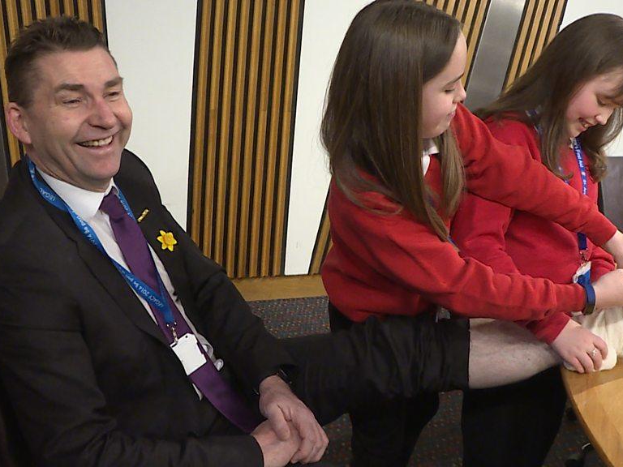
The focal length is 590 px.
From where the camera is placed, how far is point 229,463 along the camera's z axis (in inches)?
47.0

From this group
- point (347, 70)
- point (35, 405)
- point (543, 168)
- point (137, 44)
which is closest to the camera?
point (35, 405)

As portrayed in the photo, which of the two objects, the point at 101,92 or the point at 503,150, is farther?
the point at 503,150

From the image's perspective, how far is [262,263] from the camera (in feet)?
11.3

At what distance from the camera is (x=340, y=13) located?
9.69 feet

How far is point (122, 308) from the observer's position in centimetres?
120

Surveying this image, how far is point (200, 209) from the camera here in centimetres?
319

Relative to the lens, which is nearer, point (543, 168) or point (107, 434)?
point (107, 434)

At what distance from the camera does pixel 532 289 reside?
1.33 meters

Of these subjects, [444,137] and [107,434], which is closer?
[107,434]

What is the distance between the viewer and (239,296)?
1.59 meters

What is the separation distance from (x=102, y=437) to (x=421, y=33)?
40.8 inches

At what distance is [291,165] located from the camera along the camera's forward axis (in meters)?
3.24

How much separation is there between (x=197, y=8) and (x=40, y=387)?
2151mm

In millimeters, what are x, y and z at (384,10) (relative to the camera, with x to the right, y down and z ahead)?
(158, -479, 1262)

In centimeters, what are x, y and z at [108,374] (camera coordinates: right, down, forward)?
(-41, 29, 120)

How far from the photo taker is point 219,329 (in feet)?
4.99

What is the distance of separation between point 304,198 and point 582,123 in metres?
1.90

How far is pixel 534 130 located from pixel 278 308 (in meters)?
1.99

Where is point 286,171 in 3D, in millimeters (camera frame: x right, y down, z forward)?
(-136, -342, 3241)

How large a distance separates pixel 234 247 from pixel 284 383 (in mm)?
1995

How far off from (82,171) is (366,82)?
0.63 m

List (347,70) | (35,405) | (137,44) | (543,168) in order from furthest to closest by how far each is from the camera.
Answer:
(137,44) > (543,168) > (347,70) > (35,405)
